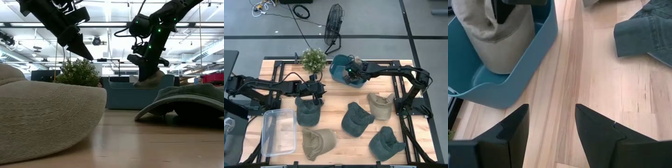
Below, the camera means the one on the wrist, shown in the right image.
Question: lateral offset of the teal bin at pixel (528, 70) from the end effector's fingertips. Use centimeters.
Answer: Approximately 3.2cm to the left.

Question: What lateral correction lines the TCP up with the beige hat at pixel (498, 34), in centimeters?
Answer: Should be 8.3cm to the left.

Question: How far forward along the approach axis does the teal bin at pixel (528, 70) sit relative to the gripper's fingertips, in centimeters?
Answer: It's 18.6cm.

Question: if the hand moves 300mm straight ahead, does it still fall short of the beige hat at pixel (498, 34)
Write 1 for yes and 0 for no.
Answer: 0

